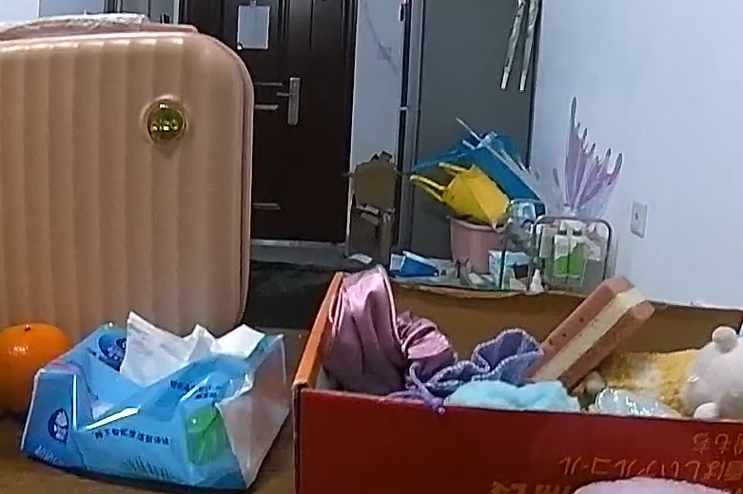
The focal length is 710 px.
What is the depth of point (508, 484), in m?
0.304
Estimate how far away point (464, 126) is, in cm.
286.6
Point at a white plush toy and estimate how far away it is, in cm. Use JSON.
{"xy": [736, 374], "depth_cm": 32.6}
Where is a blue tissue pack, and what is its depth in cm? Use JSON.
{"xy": [151, 417], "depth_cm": 34.8}
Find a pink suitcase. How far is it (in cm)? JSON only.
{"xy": [66, 189], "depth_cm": 44.0}
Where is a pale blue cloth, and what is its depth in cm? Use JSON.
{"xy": [513, 393], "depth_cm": 29.9}
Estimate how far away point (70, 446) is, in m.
0.352
